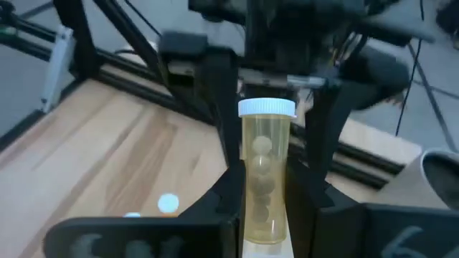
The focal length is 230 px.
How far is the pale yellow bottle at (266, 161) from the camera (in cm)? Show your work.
Real size ≈ 5.8 cm
Edges: (266, 98), (266, 244)
Size in the image = 244 - 98 = 146 px
Distance from the camera = focal length × real size / size in the image = 230 × 5.8 / 146 = 9.1 cm
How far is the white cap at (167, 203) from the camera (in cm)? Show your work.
Real size ≈ 2.6 cm
Edges: (158, 203), (178, 203)
Size in the image = 178 - 158 = 20 px
Distance from the camera = focal length × real size / size in the image = 230 × 2.6 / 20 = 29.9 cm
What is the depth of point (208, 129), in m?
0.462
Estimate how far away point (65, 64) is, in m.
0.405
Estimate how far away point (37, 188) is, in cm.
32.8
